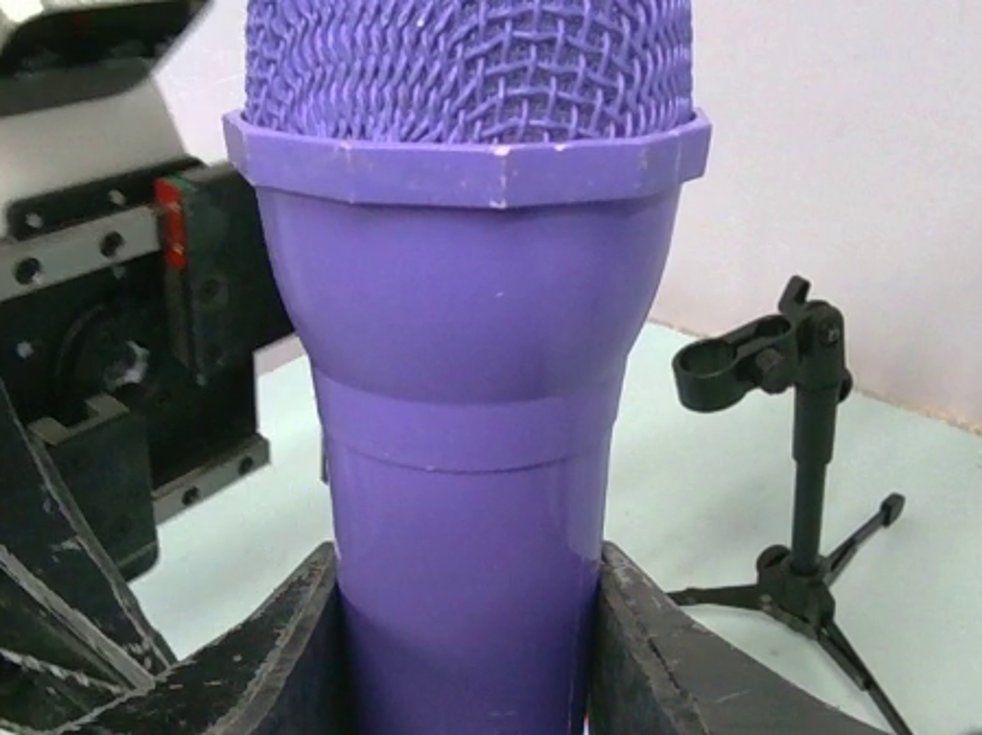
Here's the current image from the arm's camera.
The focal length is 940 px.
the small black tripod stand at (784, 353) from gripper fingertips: 28.3 centimeters
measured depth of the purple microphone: 7.9 centimeters
